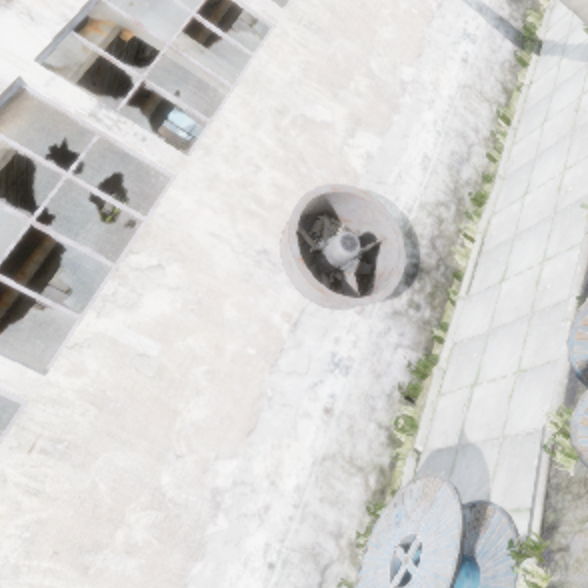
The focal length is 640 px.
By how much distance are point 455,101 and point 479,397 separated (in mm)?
7450

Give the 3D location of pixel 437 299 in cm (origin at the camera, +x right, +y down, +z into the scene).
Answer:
(279, 9, 1204)

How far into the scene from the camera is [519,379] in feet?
28.4

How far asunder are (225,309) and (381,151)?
186 inches

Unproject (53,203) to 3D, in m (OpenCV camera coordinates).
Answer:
(-9.87, -3.89, 28.77)

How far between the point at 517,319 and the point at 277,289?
3.95m

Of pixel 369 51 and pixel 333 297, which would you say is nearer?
pixel 333 297

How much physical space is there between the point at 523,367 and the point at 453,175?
569 centimetres

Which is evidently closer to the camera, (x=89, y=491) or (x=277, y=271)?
(x=89, y=491)

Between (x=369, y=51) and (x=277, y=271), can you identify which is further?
(x=369, y=51)

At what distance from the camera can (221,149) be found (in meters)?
11.2

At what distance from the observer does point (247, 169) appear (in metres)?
11.3

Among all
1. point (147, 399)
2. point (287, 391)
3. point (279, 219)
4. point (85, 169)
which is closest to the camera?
point (147, 399)

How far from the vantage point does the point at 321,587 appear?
9.65 meters

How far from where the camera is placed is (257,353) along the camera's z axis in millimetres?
10360

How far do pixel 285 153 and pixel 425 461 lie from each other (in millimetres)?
5898

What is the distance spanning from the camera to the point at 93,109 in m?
10.6

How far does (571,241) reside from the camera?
9.23 metres

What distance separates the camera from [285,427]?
33.4ft

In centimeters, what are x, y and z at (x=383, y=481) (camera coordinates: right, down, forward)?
(151, 306, 1051)

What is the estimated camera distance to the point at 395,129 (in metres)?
12.9

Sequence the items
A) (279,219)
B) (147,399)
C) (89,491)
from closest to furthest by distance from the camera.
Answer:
(89,491) → (147,399) → (279,219)

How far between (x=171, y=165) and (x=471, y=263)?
18.4 feet
